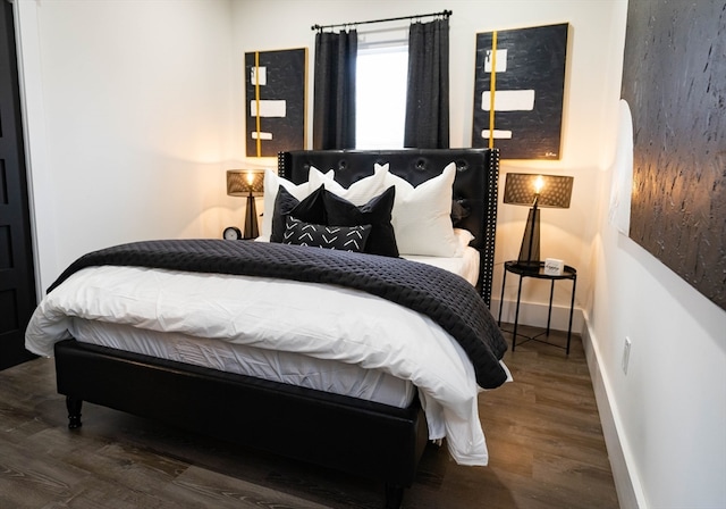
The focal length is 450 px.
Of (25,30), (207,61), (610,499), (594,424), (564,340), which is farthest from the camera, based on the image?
(207,61)

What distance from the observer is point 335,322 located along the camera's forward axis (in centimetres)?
152

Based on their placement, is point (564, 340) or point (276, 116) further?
point (276, 116)

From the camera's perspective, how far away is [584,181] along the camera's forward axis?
3.38 m

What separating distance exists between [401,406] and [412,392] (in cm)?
6

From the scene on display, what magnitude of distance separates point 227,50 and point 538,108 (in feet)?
9.45

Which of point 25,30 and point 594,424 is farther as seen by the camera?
point 25,30

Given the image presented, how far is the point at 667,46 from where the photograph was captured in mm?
1456

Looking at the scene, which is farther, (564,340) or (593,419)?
(564,340)

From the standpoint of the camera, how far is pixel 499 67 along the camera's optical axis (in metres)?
3.41

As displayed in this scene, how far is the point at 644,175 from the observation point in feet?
5.33

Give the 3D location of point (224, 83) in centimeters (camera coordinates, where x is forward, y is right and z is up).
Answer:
(429, -132, 162)

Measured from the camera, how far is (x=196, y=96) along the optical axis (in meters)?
4.01

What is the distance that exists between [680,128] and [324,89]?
3.05 meters

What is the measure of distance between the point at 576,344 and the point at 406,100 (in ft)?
7.43

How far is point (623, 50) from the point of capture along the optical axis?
250cm

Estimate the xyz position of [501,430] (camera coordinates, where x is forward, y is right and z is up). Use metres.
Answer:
(2.15, 0.66, -0.83)

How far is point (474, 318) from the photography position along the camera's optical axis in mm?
1699

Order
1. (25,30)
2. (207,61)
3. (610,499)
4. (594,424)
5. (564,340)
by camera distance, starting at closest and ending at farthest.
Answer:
(610,499)
(594,424)
(25,30)
(564,340)
(207,61)

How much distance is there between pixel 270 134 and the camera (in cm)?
425

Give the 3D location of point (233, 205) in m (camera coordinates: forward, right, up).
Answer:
(4.48, -1.29, 0.49)

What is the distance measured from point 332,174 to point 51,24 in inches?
78.4

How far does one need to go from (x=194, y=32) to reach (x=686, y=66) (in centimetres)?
382
